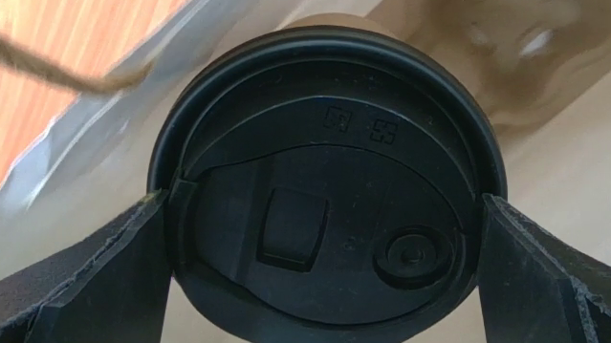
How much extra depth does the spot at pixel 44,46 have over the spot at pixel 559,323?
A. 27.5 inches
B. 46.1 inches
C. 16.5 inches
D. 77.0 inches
C.
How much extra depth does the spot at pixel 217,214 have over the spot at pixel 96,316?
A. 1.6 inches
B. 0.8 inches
A.
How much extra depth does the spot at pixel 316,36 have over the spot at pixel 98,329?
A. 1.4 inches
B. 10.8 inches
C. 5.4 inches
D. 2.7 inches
A.
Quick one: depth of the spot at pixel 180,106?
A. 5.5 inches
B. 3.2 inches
A.
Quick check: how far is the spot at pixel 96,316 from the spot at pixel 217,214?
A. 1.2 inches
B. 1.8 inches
B.
